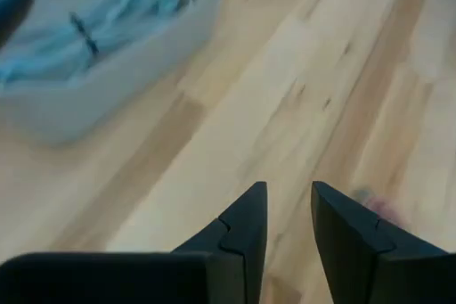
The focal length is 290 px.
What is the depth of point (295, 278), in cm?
20.6
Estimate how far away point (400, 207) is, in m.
0.250
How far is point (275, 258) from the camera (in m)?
0.208
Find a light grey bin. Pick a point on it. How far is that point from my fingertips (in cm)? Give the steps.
Where the fingertips would meet: pixel (291, 196), depth ≈ 11.0 cm
Light grey bin: pixel (53, 110), depth ≈ 17.1 cm
Forward = object depth - fingertip depth = 17.1 - 11.0 = 6.1 cm
Right of the fingertips ≈ -13.6 cm
Down from the fingertips ≈ -4.0 cm
Total distance = √(forward² + right² + down²) = √(6.1² + (-13.6)² + (-4.0)²) = 15.4 cm
